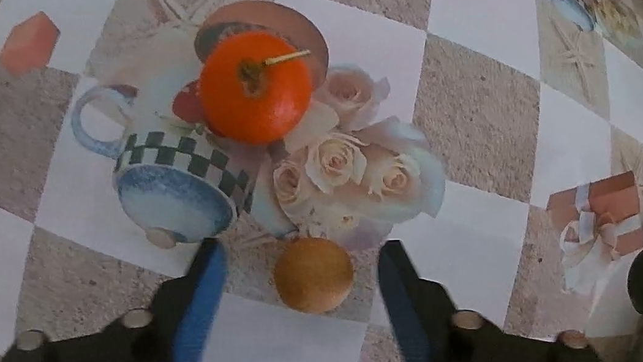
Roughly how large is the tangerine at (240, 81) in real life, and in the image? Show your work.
Actual size ≈ 3.5 cm
Endpoints: (202, 69), (308, 105)
Apparent size = √((308 - 202)² + (105 - 69)²) = 112 px
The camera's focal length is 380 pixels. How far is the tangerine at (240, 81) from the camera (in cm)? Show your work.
Depth = focal length × actual size / apparent size = 380 × 3.5 / 112 = 11.9 cm
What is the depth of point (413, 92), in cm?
14.9
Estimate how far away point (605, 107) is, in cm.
16.8
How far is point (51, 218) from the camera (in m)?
0.119
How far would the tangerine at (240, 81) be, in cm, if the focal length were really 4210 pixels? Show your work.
Depth = focal length × actual size / apparent size = 4210 × 3.5 / 112 = 131.6 cm
